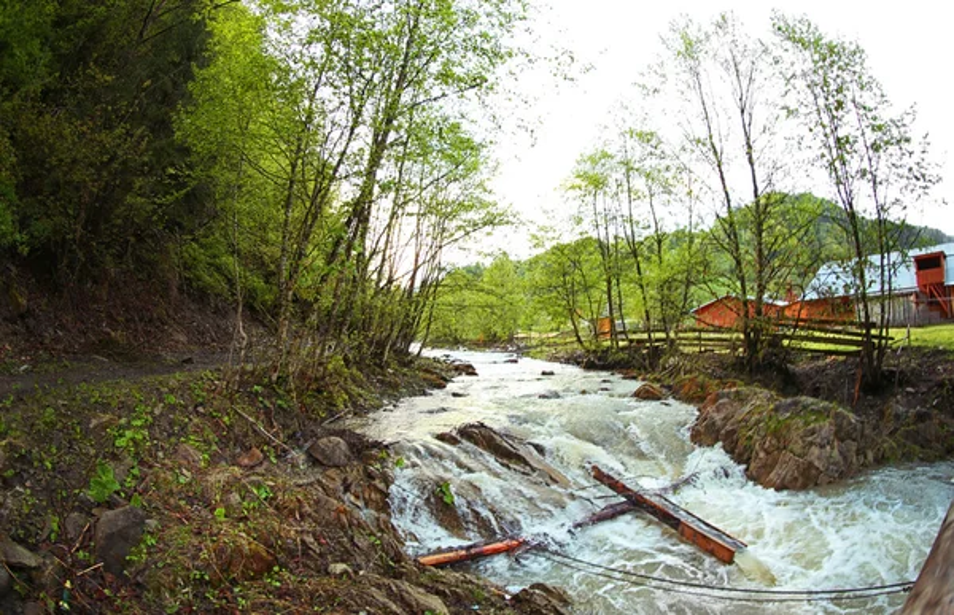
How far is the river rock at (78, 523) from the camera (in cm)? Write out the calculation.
Edge pixels: (76, 511), (76, 539)
True size ≈ 23.6 cm
Apparent size = 539 − 511 = 28 px
Focal length ≈ 530 px
Distance = focal length × true size / apparent size = 530 × 23.6 / 28 = 446.7 cm
